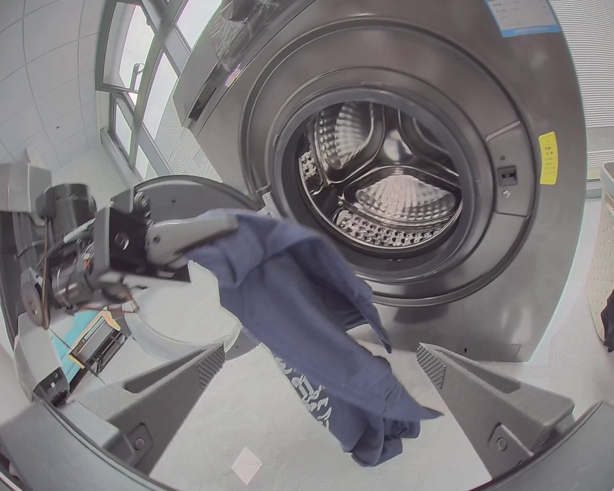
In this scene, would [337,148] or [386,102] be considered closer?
[386,102]

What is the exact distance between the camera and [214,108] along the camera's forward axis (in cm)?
29.8

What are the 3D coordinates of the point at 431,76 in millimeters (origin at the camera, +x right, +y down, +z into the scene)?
(118, -164, 139)

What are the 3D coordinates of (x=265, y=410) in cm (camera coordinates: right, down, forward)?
(-14.1, 53.5, 54.2)

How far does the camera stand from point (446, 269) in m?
0.267

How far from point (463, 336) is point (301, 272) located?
15.50 inches

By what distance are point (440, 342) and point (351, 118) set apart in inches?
23.07

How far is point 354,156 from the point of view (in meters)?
0.526

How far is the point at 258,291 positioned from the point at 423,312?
33.7cm

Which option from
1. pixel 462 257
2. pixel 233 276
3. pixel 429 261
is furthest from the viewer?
pixel 429 261

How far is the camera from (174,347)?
1.291 ft

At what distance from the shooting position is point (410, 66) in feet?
0.467

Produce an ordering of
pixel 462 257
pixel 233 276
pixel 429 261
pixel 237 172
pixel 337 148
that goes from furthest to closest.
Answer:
1. pixel 337 148
2. pixel 237 172
3. pixel 429 261
4. pixel 462 257
5. pixel 233 276

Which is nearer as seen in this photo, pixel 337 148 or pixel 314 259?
pixel 314 259

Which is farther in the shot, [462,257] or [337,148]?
[337,148]

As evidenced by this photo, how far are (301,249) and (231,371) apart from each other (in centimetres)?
86.6

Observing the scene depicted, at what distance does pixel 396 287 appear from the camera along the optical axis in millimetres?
357

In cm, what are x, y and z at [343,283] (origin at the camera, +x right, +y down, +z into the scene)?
(3.1, 3.2, 16.8)

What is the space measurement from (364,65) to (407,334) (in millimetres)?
517

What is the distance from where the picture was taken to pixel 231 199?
0.357 metres

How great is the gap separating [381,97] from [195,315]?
1.639 ft

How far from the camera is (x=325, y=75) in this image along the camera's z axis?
0.630 feet

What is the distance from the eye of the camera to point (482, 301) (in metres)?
0.253
